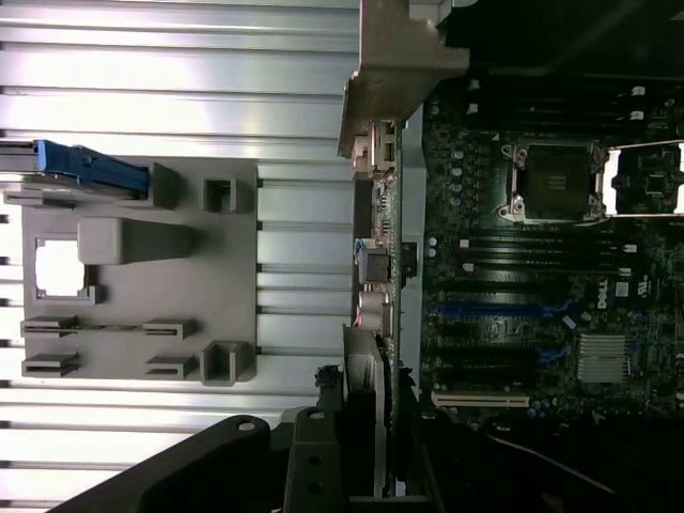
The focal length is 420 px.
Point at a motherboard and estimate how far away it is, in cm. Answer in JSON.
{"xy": [554, 259], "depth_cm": 37.8}
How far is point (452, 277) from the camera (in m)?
0.379
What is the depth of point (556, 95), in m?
0.369
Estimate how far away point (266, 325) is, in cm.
40.2
